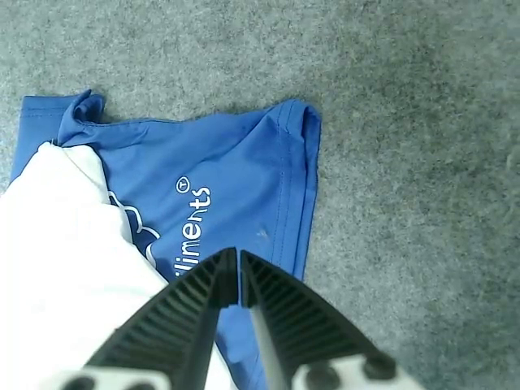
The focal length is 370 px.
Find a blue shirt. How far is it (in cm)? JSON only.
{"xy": [236, 187], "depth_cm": 26.1}
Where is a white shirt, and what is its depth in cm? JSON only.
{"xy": [57, 244], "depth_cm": 29.1}
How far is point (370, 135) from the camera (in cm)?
25.6
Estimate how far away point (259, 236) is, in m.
0.27
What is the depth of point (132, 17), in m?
0.28
